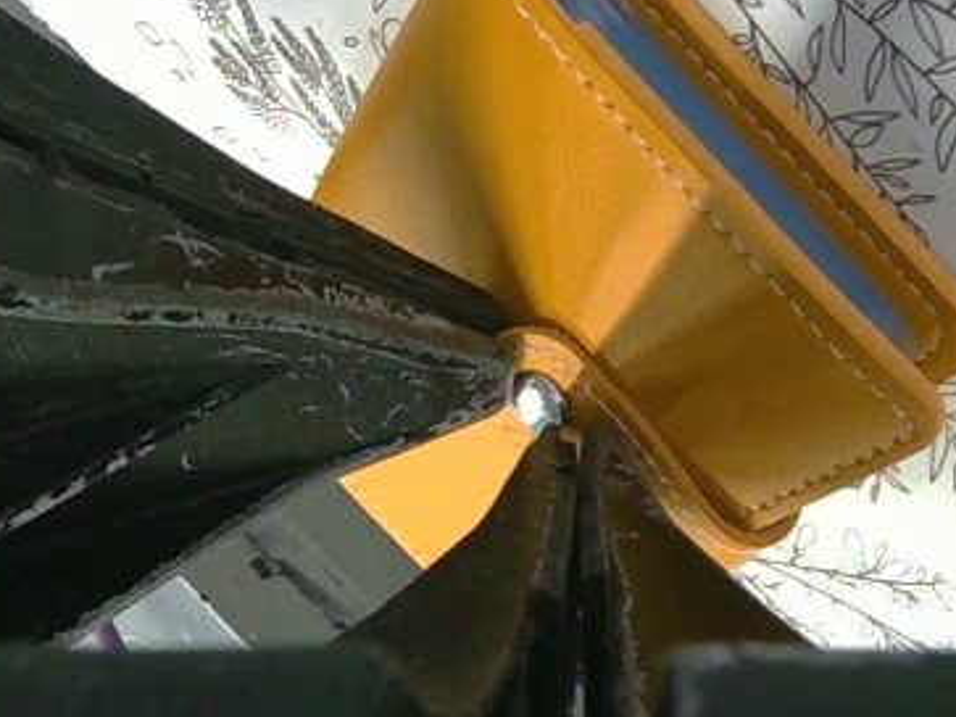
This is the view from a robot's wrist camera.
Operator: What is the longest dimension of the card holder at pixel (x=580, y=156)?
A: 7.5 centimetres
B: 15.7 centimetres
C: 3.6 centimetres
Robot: A
